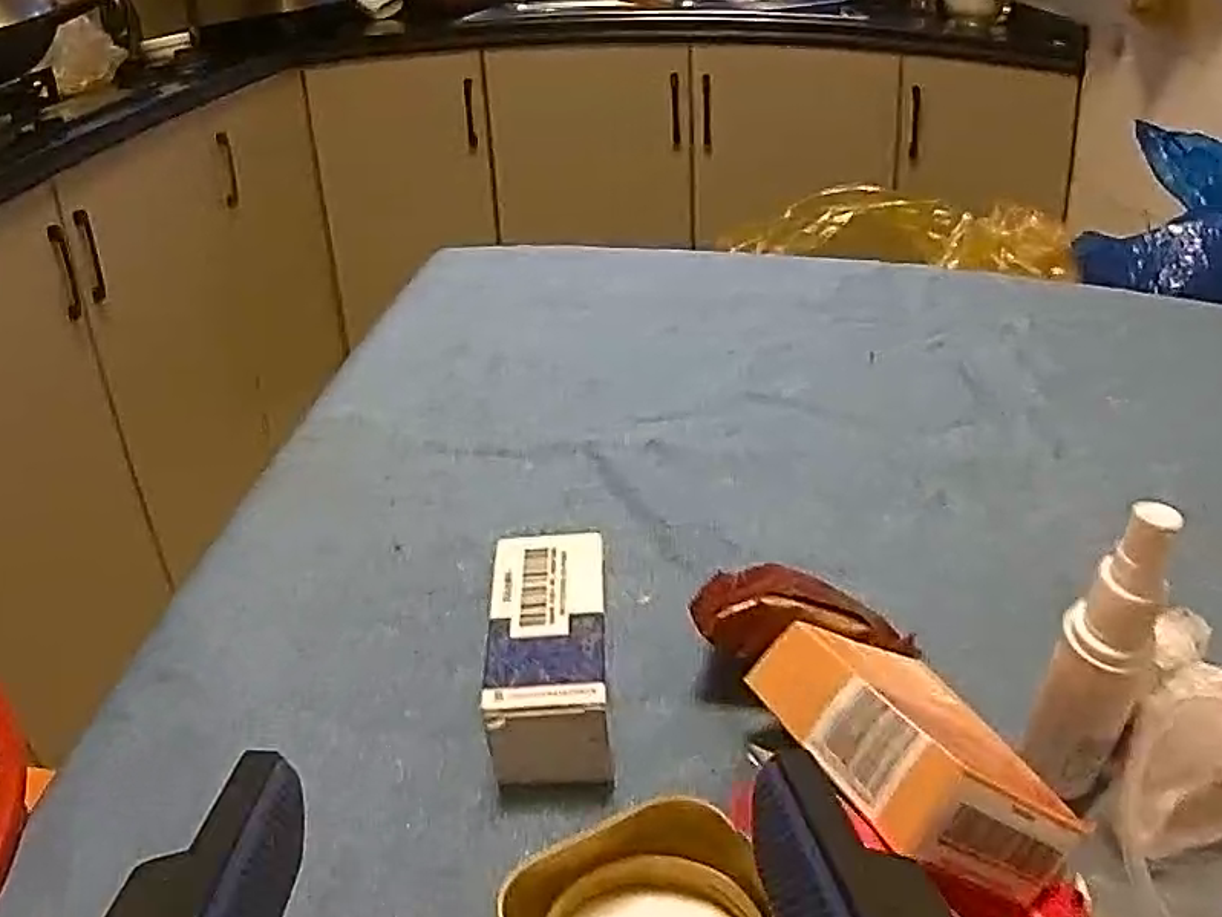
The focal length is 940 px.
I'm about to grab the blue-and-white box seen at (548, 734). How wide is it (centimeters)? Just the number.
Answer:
3.4
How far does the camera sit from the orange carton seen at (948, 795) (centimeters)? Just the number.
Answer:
17.4
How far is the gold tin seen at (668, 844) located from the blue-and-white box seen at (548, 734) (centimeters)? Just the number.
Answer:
4.7
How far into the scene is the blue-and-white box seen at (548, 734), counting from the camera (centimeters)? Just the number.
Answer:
25.6
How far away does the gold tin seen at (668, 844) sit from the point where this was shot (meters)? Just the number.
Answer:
0.230
